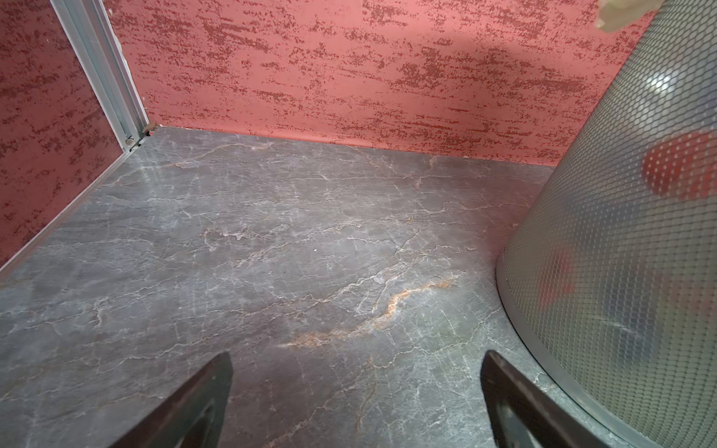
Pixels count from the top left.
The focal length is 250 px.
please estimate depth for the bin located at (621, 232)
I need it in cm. The estimated depth of the bin located at (621, 232) from the camera is 15.1 centimetres.
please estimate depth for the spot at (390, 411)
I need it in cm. The estimated depth of the spot at (390, 411) from the camera is 17.0 centimetres.
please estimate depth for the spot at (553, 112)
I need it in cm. The estimated depth of the spot at (553, 112) from the camera is 44.1 centimetres.
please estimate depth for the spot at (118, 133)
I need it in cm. The estimated depth of the spot at (118, 133) from the camera is 36.8 centimetres.
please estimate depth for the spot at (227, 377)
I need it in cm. The estimated depth of the spot at (227, 377) from the camera is 9.2 centimetres.
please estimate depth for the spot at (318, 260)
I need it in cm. The estimated depth of the spot at (318, 260) from the camera is 24.9 centimetres.
